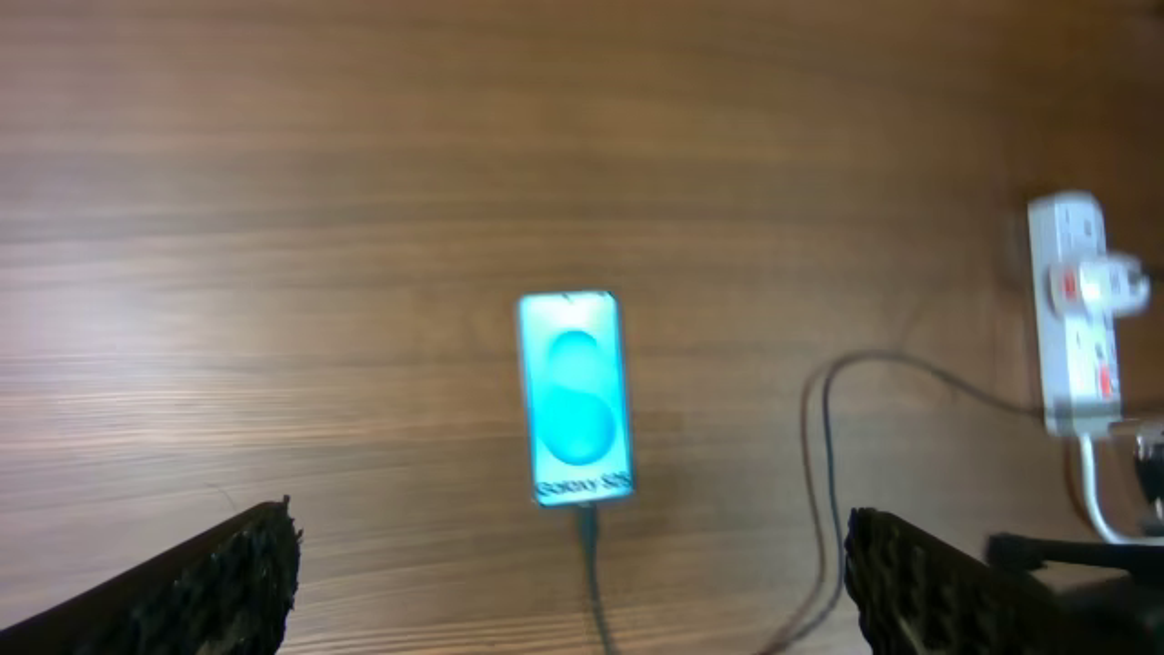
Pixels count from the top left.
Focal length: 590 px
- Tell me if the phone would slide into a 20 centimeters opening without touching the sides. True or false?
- true
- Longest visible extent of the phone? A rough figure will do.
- That's around 15 centimeters.
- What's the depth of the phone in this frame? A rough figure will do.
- Close to 42 centimeters.
